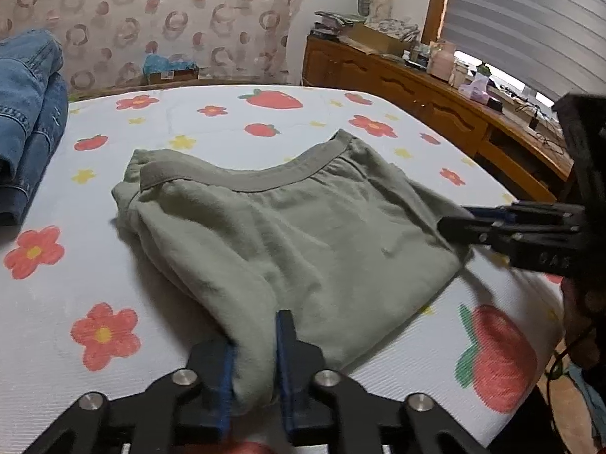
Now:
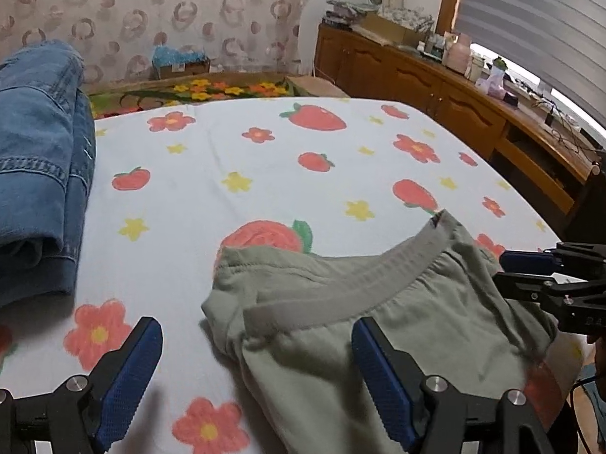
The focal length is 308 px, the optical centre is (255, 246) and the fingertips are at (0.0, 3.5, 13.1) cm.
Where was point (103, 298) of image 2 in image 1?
[44, 225]
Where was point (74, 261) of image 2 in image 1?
[26, 195]
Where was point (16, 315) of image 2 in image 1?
out of view
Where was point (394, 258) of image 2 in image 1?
[288, 163]
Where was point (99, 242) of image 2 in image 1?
[52, 186]
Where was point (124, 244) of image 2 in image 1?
[72, 186]
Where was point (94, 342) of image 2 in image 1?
[28, 258]
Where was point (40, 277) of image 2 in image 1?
out of view
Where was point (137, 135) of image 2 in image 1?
[105, 112]
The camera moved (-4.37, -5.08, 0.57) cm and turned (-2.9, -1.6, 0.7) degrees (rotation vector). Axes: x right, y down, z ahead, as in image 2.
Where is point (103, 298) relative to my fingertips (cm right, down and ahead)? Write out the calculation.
Match in image 1: (44, 225)
Lens distortion: too large to triangulate
Depth: about 16.3 cm
Right of the camera: about -8.9 cm
Down from the camera: about 3.0 cm
From the fingertips = (right, down, depth) - fingertips = (-8.9, 3.0, 16.3) - (0.0, 3.5, 13.1) = (-8.9, -0.5, 3.2) cm
Between the fingers? no
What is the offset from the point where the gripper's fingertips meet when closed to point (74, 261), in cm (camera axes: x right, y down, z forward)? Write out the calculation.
Match in image 1: (26, 195)
Lens distortion: too large to triangulate
Depth: about 16.2 cm
Right of the camera: about -10.9 cm
Down from the camera: about 0.9 cm
From the fingertips = (right, down, depth) - fingertips = (-10.9, 0.9, 16.2) - (0.0, 3.5, 13.1) = (-10.9, -2.6, 3.1) cm
Between the fingers? no
